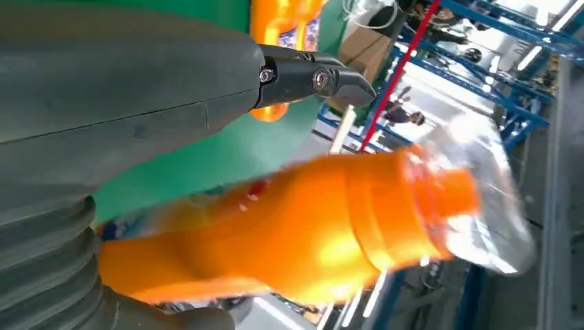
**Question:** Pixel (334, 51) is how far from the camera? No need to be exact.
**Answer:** Depth: 84 cm.

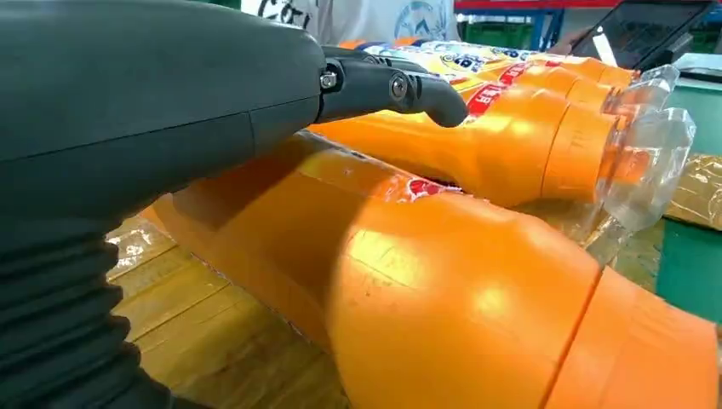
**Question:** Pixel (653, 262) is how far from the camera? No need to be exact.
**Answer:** Depth: 20 cm.

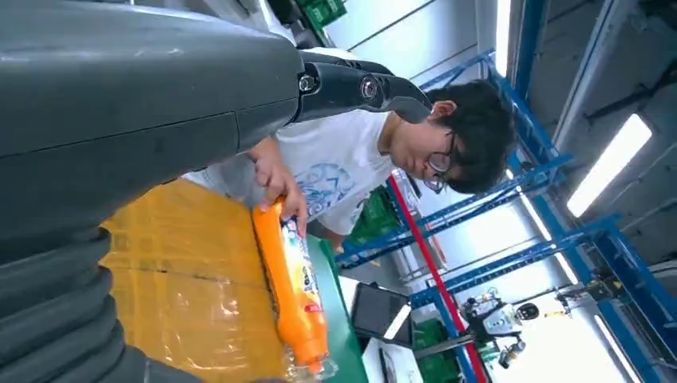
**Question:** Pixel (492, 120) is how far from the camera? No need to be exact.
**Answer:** Depth: 60 cm.

